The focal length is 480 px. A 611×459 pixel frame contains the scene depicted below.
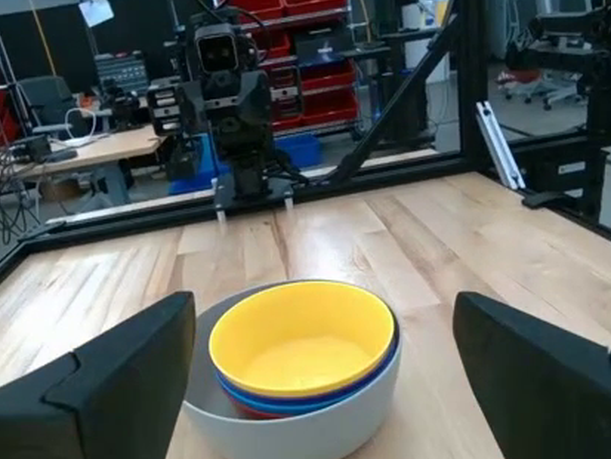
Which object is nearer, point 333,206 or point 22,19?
point 333,206

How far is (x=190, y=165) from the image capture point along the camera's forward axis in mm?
2803

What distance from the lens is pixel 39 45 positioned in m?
3.916

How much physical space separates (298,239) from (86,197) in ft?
10.136

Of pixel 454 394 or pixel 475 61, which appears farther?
pixel 475 61

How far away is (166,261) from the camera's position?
644 mm

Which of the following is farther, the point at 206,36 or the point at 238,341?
the point at 206,36

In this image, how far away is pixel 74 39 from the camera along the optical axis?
3.934m

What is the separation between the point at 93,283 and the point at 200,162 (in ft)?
7.722

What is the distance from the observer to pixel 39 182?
2395 mm

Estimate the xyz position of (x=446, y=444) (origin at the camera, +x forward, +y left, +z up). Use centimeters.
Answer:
(29.6, -8.6, -13.3)

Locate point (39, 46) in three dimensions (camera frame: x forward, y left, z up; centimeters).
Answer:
(391.6, 224.0, 153.6)

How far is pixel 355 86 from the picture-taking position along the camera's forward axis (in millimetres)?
4625

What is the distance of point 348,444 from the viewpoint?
284 millimetres

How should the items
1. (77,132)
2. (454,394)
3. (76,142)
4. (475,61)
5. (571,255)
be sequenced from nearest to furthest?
(454,394) < (571,255) < (475,61) < (76,142) < (77,132)

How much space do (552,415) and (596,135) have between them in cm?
98.2

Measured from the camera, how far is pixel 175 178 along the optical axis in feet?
9.236

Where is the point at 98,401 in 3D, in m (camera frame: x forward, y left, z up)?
(0.062, 0.028, -0.023)

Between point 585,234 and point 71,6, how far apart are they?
173.54 inches

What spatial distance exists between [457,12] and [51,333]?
71.4 centimetres

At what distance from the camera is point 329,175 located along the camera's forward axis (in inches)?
32.54

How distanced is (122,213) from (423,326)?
587mm

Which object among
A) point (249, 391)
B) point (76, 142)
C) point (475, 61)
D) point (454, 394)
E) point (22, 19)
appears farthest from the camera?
point (22, 19)
